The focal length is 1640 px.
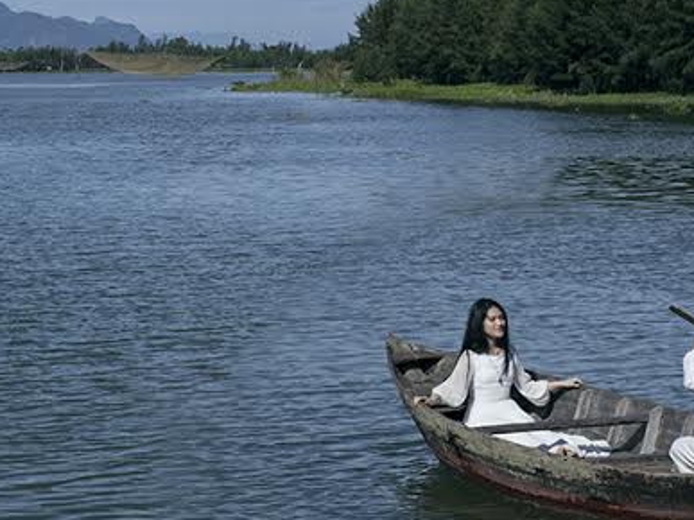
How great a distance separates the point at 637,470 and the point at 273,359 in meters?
8.96

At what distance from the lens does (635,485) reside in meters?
14.4

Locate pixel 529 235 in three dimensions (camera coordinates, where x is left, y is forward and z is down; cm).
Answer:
(-407, 3663, -54)

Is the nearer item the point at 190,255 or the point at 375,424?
the point at 375,424

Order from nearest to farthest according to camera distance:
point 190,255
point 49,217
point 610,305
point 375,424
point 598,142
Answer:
point 375,424
point 610,305
point 190,255
point 49,217
point 598,142

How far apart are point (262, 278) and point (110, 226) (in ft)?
29.3

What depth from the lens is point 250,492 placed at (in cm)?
1604

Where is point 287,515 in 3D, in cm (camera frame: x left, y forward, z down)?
(54, 1527, 234)

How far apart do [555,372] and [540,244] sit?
13.4m

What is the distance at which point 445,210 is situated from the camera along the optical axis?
42.6m

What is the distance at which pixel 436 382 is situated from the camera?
60.4ft

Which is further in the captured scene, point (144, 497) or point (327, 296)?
point (327, 296)

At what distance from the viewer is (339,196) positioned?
46.3 meters

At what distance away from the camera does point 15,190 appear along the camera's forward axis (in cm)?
4824

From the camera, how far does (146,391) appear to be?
806 inches

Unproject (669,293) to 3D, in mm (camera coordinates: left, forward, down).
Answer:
(-5484, 28061, 557)

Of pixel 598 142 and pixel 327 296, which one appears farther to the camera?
pixel 598 142

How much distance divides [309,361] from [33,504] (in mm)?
7419

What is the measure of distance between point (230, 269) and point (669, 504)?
58.8 ft

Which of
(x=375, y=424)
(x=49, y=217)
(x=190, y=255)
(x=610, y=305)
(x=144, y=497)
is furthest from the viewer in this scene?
(x=49, y=217)

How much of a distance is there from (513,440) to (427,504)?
41.2 inches

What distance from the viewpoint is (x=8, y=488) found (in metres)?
16.0

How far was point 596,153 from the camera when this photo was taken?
201 ft
